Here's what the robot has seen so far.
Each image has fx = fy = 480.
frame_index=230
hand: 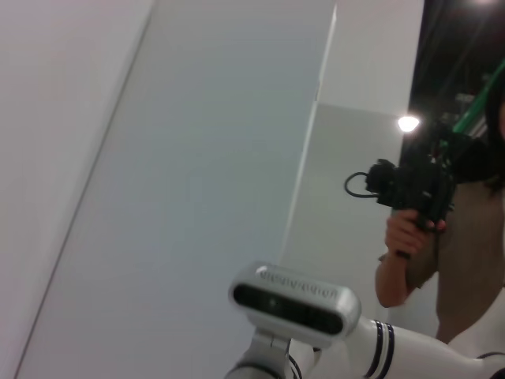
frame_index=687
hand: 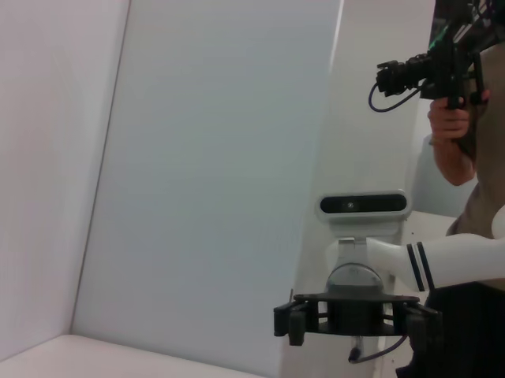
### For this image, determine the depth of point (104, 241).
85.7 cm

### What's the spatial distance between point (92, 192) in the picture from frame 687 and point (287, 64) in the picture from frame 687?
40.9 cm

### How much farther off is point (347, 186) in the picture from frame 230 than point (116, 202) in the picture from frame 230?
99.6 cm

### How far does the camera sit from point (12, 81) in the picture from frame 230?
64.0 cm

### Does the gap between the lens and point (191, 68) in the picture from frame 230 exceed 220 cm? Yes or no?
no

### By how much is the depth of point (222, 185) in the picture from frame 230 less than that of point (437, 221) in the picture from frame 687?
86.6 cm

